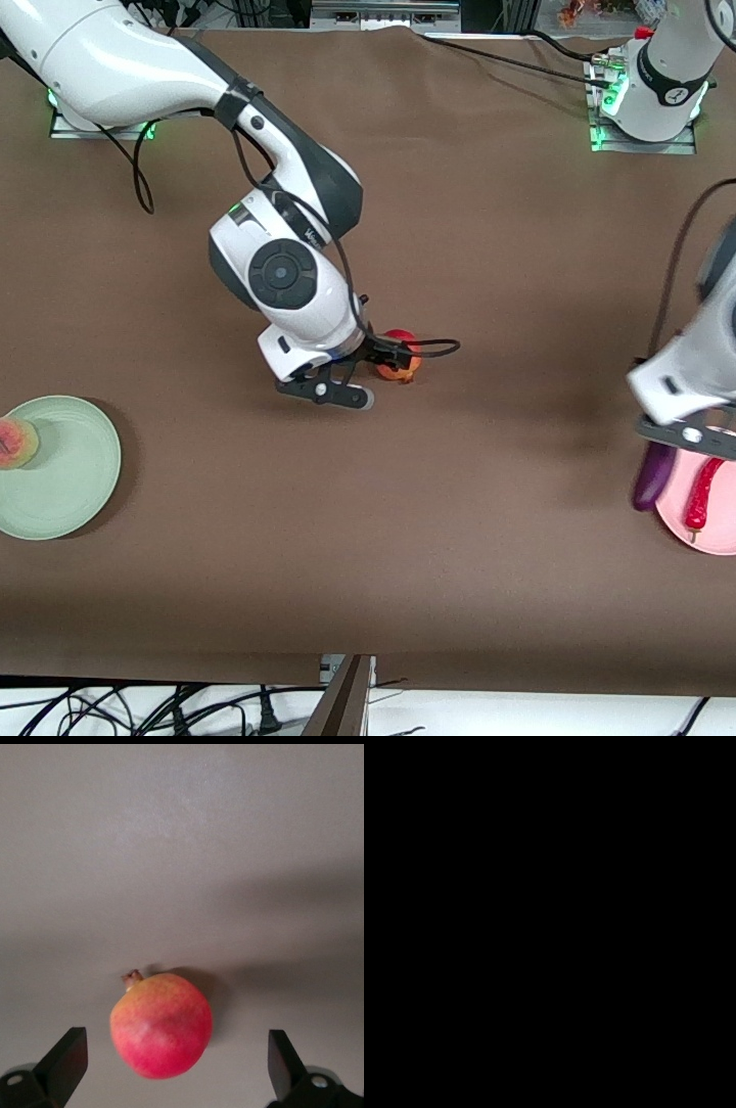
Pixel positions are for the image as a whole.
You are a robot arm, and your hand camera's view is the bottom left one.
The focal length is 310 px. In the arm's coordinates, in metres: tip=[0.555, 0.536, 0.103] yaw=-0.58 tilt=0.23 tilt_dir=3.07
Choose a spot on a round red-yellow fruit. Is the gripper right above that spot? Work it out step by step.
Round red-yellow fruit: at (161, 1025)
Spot straight below the gripper: (211, 967)
Gap right in the image ≈ -0.024 m
Gap up in the image ≈ -0.020 m
Image right, in the arm's axes = (cos(yaw), sin(yaw)) = (cos(-0.58), sin(-0.58)) = (0.836, -0.548)
Image up, in the arm's axes = (-sin(yaw), cos(yaw)) = (0.548, 0.836)
Move = gap right × image right + gap up × image up = -0.024 × (0.836, -0.548) + (-0.020) × (0.548, 0.836) = (-0.031, -0.004) m
Goal = tip + move = (0.555, 0.536) + (-0.031, -0.004) = (0.524, 0.532) m
Length of the move = √((-0.031)² + (-0.004)²) = 0.031 m
Lined up (within 0.02 m)? 0.031 ≥ 0.02, so no
